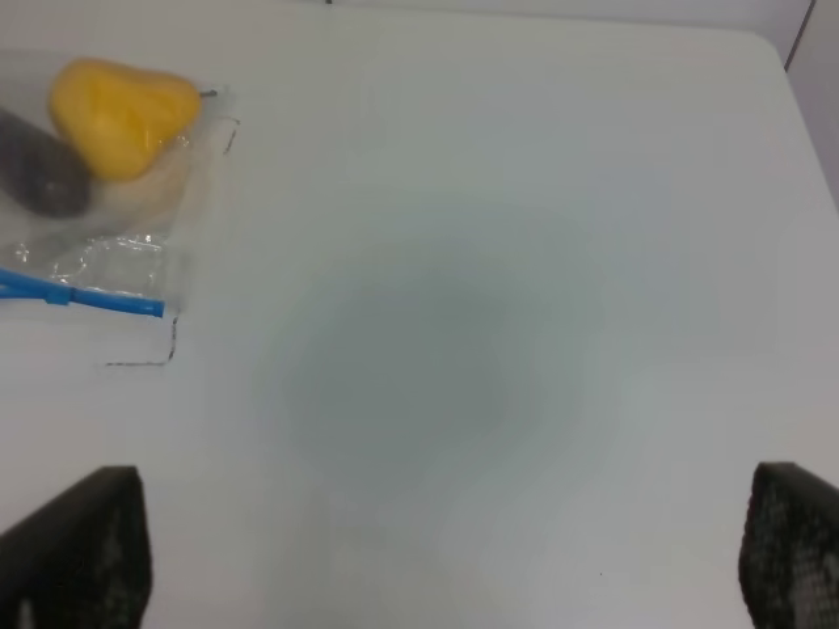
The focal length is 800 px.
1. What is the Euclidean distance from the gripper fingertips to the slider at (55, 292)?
391 mm.
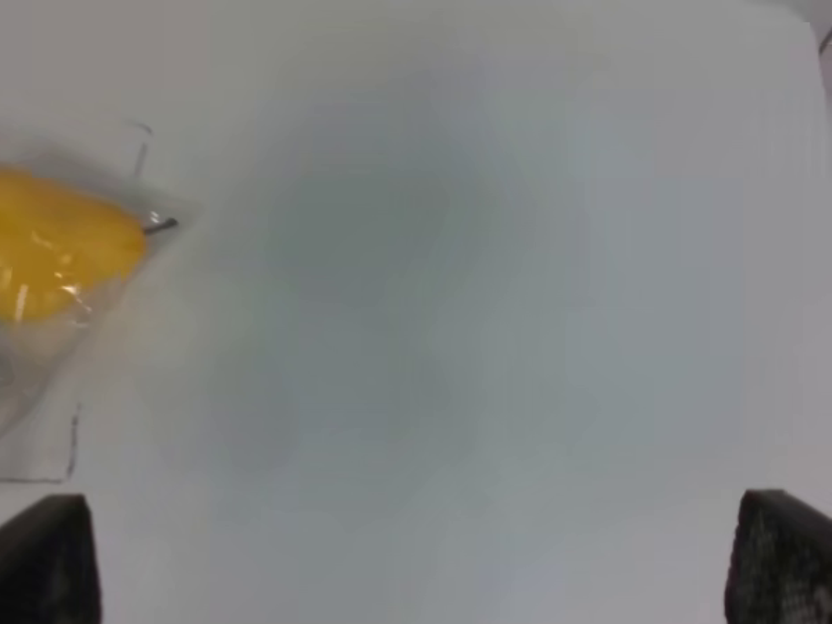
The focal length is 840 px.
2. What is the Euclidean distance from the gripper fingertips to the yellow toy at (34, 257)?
358 mm.
